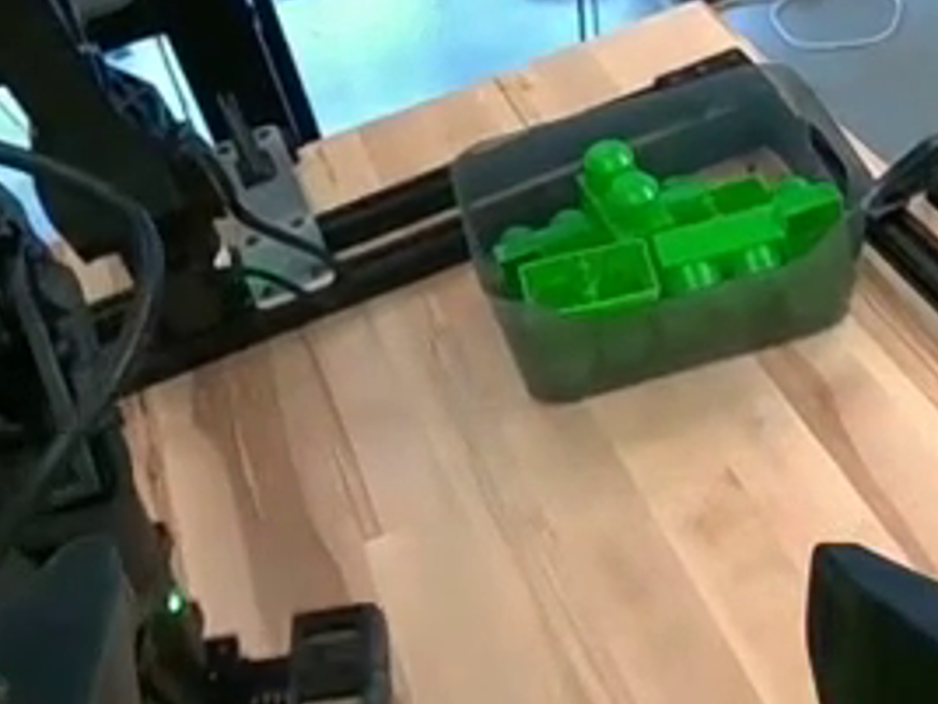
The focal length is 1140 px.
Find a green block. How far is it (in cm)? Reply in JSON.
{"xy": [600, 281], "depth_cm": 56.5}
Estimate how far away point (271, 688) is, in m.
0.403
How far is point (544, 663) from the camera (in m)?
0.497
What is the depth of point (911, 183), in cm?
61.7
